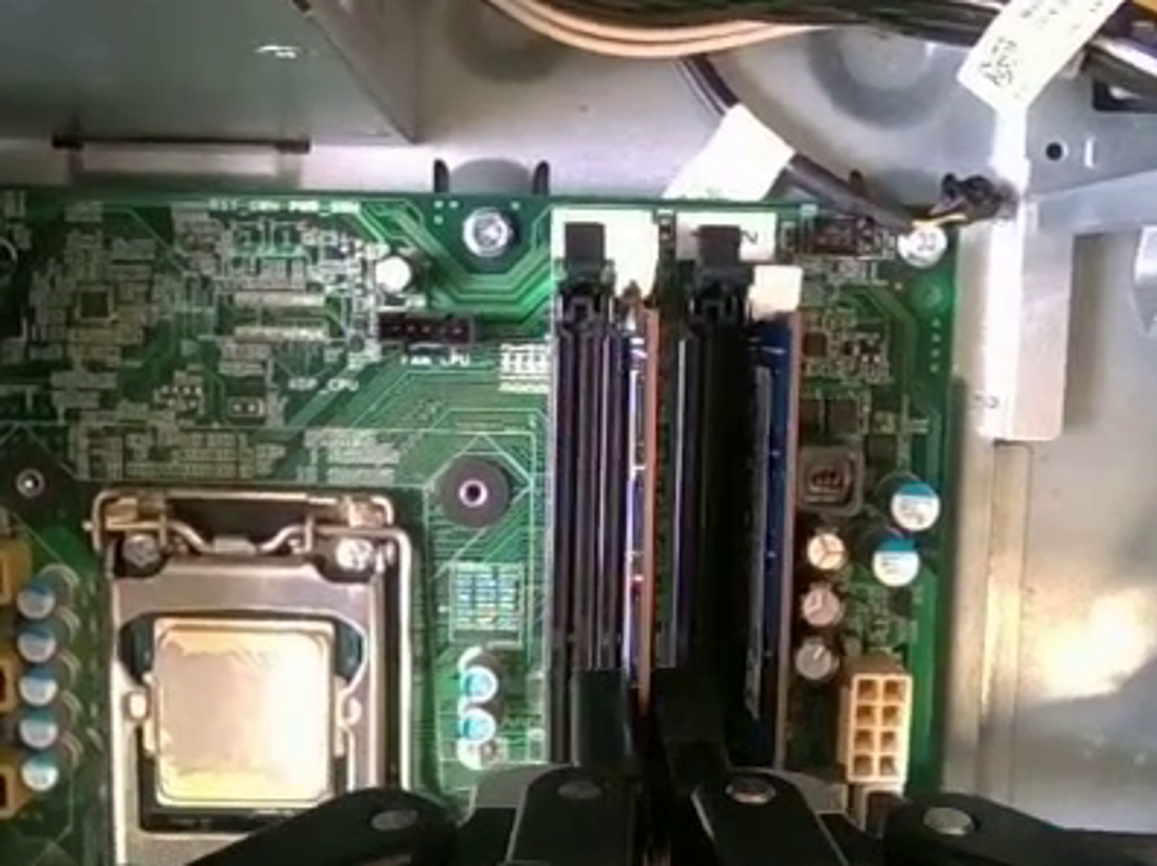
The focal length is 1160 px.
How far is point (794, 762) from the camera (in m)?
0.19
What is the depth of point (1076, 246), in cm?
20.8
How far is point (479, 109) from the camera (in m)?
0.20
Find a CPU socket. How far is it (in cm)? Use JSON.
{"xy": [263, 686], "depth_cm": 19.3}
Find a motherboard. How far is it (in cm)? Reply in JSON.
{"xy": [80, 532], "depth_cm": 19.4}
